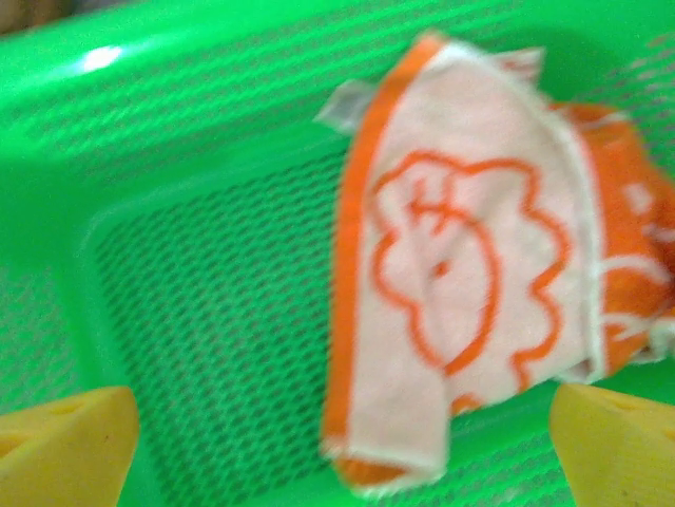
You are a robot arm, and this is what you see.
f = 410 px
What forward advance puts the fingertips level with the green basket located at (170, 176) (mm)? Number only.
160
Homework: in the wrist camera image, how far above or below the gripper axis is the green basket (mm)? Number only. Positive means down.
-8
I need to center on the orange-and-white towel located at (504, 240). Shift left or right?
right
